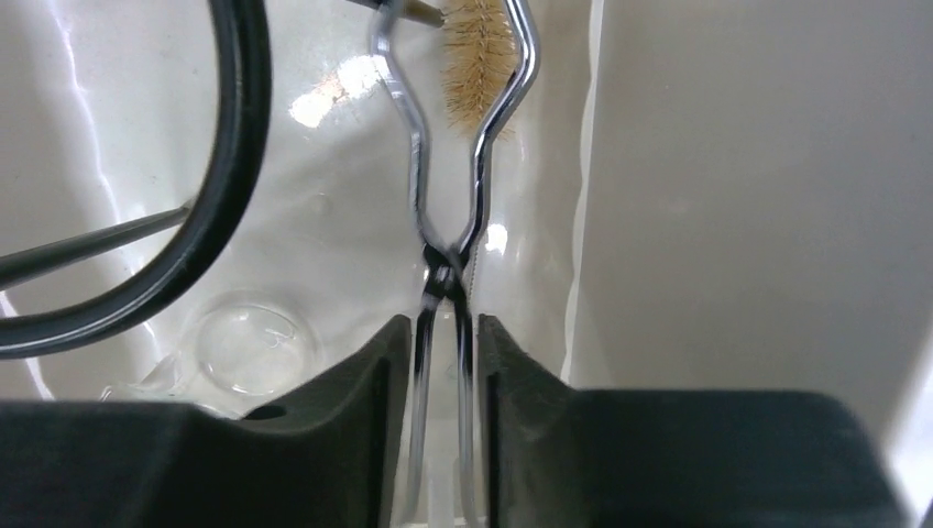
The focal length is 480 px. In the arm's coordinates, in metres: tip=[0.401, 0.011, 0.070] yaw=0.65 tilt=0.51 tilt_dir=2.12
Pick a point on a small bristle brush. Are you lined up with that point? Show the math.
Small bristle brush: at (480, 55)
Going straight down, the gripper lands at: (439, 267)
Error right in the image ≈ 0.016 m
Error up in the image ≈ 0.080 m
Image right, in the arm's axes = (cos(yaw), sin(yaw)) = (cos(0.65), sin(0.65)) = (0.796, 0.605)
Image up, in the arm's axes = (-sin(yaw), cos(yaw)) = (-0.605, 0.796)
Move = error right * image right + error up * image up = 0.016 * (0.796, 0.605) + 0.080 * (-0.605, 0.796) = (-0.036, 0.073) m
New position = tip + move = (0.401, 0.011) + (-0.036, 0.073) = (0.365, 0.084) m
Length of the move = sqrt((-0.036)^2 + 0.073^2) = 0.081 m
Lined up (within 0.02 m)? 0.081 >= 0.02, so no
